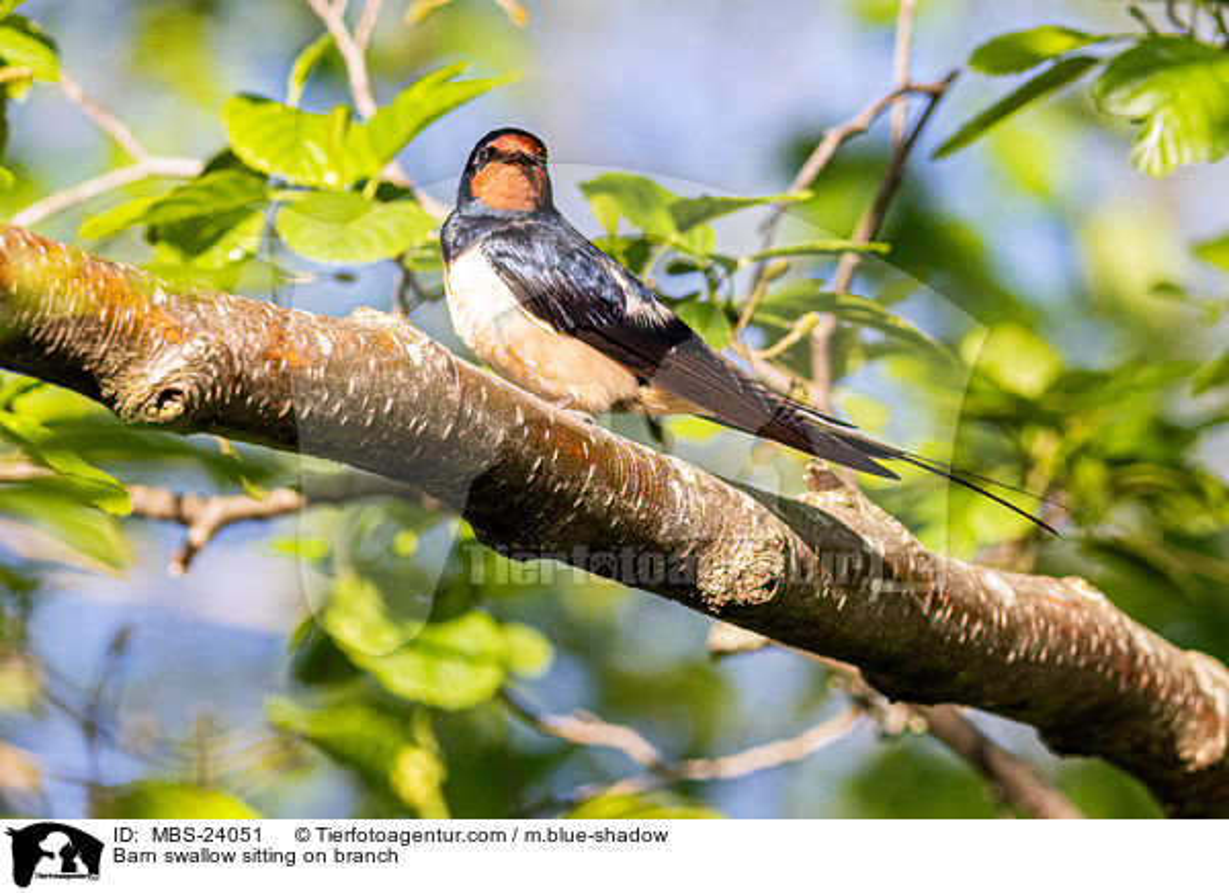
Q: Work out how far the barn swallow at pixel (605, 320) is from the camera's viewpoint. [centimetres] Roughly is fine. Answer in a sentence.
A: The barn swallow at pixel (605, 320) appears at a camera distance of 39 centimeters.
